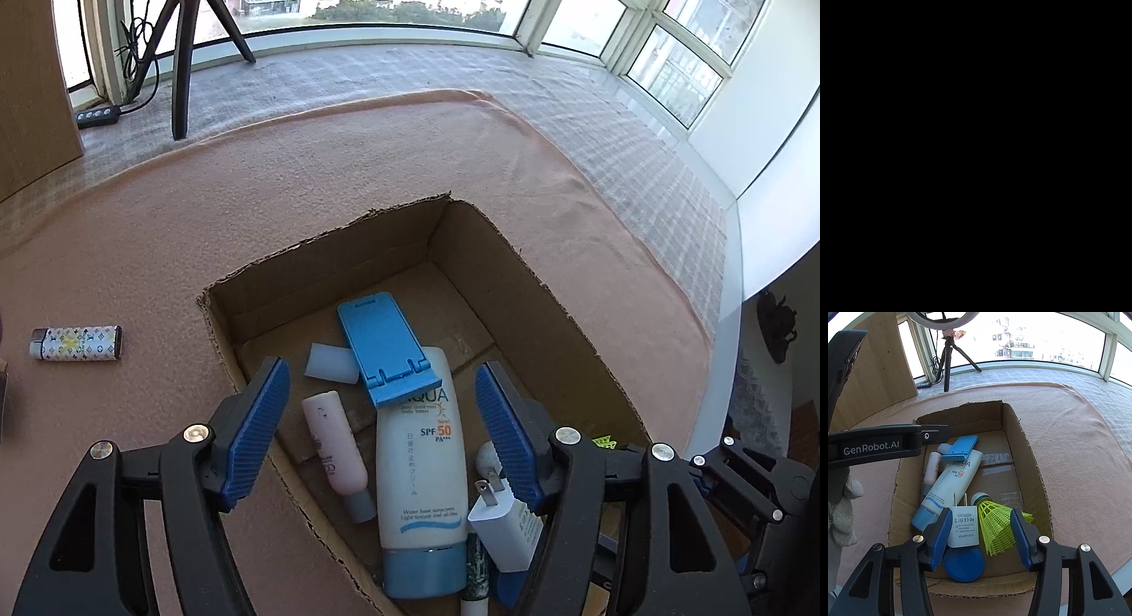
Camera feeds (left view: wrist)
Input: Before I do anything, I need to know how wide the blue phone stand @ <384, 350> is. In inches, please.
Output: 1.4 in.
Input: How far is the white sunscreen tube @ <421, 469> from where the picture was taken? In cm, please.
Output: 15.1 cm.
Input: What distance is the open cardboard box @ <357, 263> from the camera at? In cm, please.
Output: 21.5 cm.
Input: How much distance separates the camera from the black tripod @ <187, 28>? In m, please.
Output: 0.239 m.
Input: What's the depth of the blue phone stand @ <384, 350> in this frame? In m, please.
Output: 0.190 m.
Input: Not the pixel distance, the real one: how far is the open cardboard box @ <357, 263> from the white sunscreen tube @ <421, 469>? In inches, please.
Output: 4.9 in.
